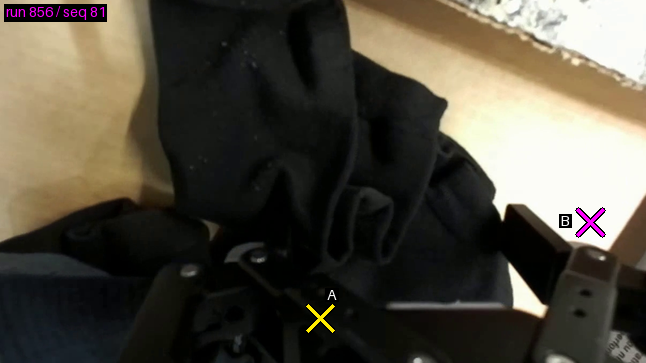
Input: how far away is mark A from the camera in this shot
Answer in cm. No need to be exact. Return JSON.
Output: {"estimate_cm": 8}
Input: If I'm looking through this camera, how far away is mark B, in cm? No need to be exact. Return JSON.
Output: {"estimate_cm": 19}
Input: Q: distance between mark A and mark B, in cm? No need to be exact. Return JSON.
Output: {"estimate_cm": 17}
